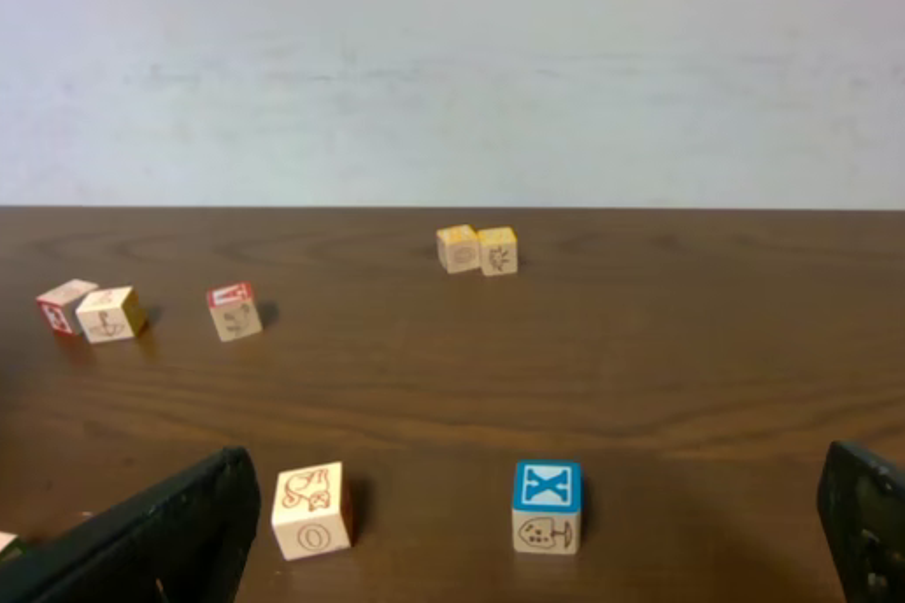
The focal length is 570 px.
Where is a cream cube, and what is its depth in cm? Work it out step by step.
Location: (113, 314)
Edges: (107, 289), (114, 339)
Apparent span = √((114 - 107)² + (339 - 289)²) = 50 px
Physical span ≈ 3.7 cm
Depth = focal length × physical span / apparent span = 570 × 3.7 / 50 = 42.2 cm
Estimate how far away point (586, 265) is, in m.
0.505
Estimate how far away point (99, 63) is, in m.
0.561
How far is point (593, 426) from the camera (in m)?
0.337
